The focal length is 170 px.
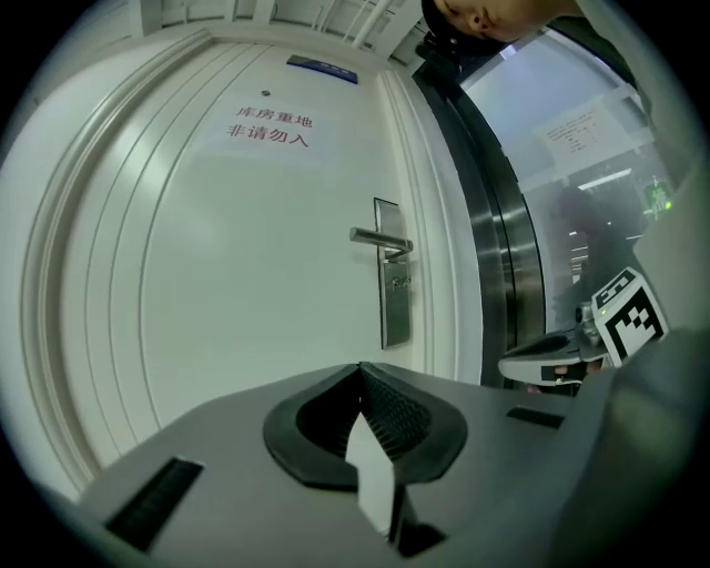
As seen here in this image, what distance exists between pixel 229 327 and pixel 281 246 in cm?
15.6

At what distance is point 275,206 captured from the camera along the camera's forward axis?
269 mm

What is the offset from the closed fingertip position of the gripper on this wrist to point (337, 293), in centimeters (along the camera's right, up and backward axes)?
(-4.3, 3.4, -19.0)

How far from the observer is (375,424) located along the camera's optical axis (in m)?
0.084

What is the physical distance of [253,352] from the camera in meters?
0.226

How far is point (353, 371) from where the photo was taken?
9.6 centimetres

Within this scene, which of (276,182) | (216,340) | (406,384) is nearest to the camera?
(406,384)

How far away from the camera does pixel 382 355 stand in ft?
1.048

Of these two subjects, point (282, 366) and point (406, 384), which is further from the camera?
point (282, 366)

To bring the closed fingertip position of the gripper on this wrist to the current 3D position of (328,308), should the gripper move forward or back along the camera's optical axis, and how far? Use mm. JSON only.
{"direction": "forward", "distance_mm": 179}

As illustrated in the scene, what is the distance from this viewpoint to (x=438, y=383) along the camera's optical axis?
7.4 cm

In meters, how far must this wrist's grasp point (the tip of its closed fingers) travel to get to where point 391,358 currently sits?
0.249

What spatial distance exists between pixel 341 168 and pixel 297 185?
0.118m

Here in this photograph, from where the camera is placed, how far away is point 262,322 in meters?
0.239

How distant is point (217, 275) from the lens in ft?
0.714

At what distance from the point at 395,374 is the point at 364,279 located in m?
0.248

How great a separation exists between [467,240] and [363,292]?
0.400 meters

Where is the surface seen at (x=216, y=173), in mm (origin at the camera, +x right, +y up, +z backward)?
(-262, 204, -224)

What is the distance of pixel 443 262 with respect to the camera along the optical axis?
1.220 ft

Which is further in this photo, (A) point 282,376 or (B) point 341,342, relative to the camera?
(B) point 341,342

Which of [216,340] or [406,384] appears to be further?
[216,340]

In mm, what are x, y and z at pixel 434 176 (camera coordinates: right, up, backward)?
(220, 302, -408)

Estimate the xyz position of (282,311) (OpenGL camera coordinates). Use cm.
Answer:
(-12.1, -4.6, -25.5)

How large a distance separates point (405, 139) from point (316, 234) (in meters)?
0.439

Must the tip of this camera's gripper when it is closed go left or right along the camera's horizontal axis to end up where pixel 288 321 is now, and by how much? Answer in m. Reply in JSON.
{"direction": "left", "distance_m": 0.119}

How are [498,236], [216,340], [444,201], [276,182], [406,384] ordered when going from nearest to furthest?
[406,384], [216,340], [276,182], [444,201], [498,236]

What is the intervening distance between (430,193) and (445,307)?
0.979ft
